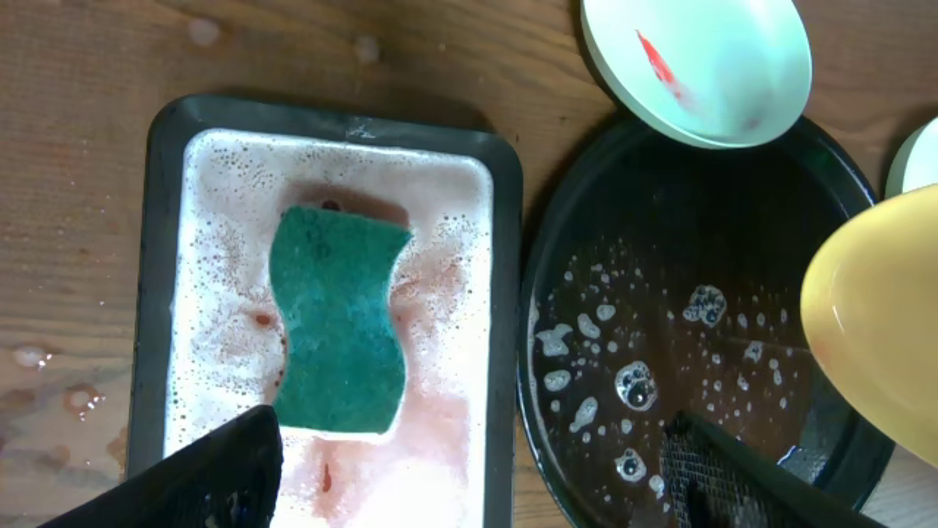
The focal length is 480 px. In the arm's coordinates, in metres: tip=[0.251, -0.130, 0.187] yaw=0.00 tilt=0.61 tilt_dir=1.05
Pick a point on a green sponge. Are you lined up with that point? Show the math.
Green sponge: pixel (337, 248)
Spot straight below the gripper: (366, 345)
Error right in the picture ≈ -0.017 m
Error up in the picture ≈ 0.052 m
Picture right, in the arm's axes = (cos(yaw), sin(yaw)) = (cos(0.00), sin(0.00)) = (1.000, 0.000)
Picture up, in the arm's axes = (-sin(yaw), cos(yaw)) = (0.000, 1.000)
Move = error right × picture right + error up × picture up = -0.017 × (1.000, 0.000) + 0.052 × (0.000, 1.000) = (-0.017, 0.052) m
Goal = tip + move = (0.251, -0.130) + (-0.017, 0.052) = (0.234, -0.078) m
Distance to move = √((-0.017)² + 0.052²) = 0.055 m
Lined up (within 0.02 m)? 0.055 ≥ 0.02, so no
